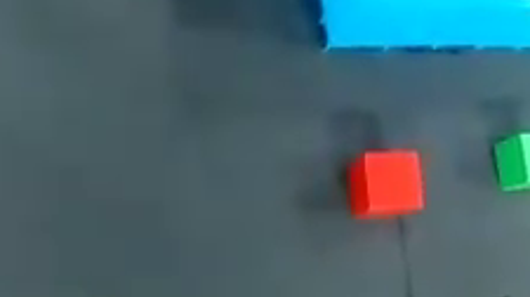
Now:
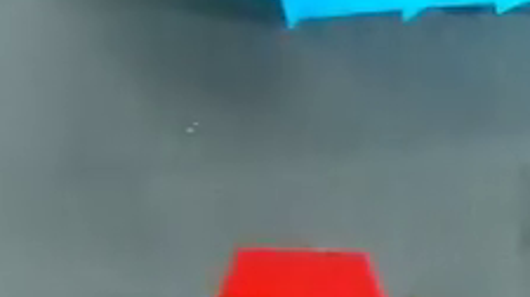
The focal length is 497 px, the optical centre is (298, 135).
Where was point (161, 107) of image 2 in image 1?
[250, 88]
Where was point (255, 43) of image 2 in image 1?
[306, 58]
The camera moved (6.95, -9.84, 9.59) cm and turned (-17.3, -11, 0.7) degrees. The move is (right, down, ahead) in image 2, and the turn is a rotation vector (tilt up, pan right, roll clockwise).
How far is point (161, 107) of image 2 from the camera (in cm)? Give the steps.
Same point in image 1: (250, 88)
Lens distortion: small
Corrected for the turn = (250, 88) rotated by (17.3, 11, -0.7) degrees = (345, -73)
Disparity in x = 345 − 161 = 184 px
Pixels from centre = 345 − 298 = 47 px
Depth = (focal length × move right − pixels from centre × move ahead) ÷ disparity = (497 × 6.95 − 47 × 9.59) ÷ 184 = (3454.15 − 450.73) ÷ 184 = 3003.42 ÷ 184 = 16.3 cm
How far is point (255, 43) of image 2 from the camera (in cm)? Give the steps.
Same point in image 1: (306, 58)
Lens distortion: small
Corrected for the turn = (306, 58) rotated by (17.3, 11, -0.7) degrees = (407, -114)
Disparity in y = -114 − 43 = -157 px
Pixels from centre = -114 − 135 = -249 px
Depth = (focal length × move down − pixels from centre × move ahead) ÷ disparity = (497 × (-9.84) − (-249) × 9.59) ÷ (-157) = (-4890.48 − (-2387.91)) ÷ (-157) = -2502.57 ÷ (-157) = 15.9 cm
